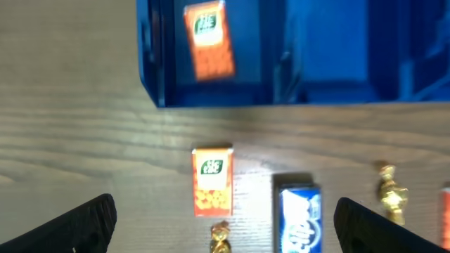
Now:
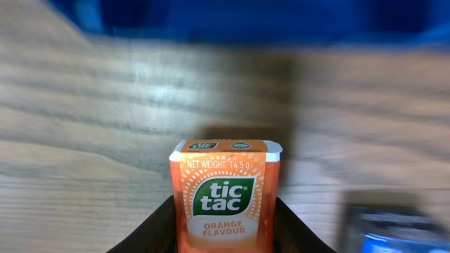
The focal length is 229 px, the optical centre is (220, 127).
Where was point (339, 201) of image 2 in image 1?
[271, 180]
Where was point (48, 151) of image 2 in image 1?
[118, 162]
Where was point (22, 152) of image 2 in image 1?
[104, 163]
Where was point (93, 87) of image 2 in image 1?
[144, 128]
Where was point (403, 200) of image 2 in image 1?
[303, 178]
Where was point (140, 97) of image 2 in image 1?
[167, 132]
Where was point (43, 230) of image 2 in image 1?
hidden
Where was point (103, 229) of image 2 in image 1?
[144, 206]
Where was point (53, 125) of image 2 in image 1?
[122, 148]
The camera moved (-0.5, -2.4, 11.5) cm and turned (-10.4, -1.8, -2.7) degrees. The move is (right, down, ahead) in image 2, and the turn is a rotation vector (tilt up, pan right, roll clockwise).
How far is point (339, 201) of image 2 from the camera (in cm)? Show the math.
In image 1: (271, 180)
Lens distortion: small
Corrected for the turn = (271, 180) rotated by (10.4, 1.8, 2.7) degrees = (276, 140)
Parallax in x = 276 − 339 = -63 px
Pixels from centre = 276 − 220 = 56 px
Depth = (focal length × move right − pixels from centre × move ahead) ÷ parallax = (229 × (-0.5) − 56 × 11.5) ÷ (-63) = (-114.5 − 644) ÷ (-63) = -758.5 ÷ (-63) = 12.0 cm
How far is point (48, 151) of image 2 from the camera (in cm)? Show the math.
In image 1: (118, 162)
Lens distortion: small
Corrected for the turn = (118, 162) rotated by (10.4, 1.8, 2.7) degrees = (127, 115)
Parallax in x = 127 − 48 = 79 px
Pixels from centre = 127 − 220 = -93 px
Depth = (focal length × move right − pixels from centre × move ahead) ÷ parallax = (229 × (-0.5) − (-93) × 11.5) ÷ 79 = (-114.5 − (-1069.5)) ÷ 79 = 955 ÷ 79 = 12.1 cm
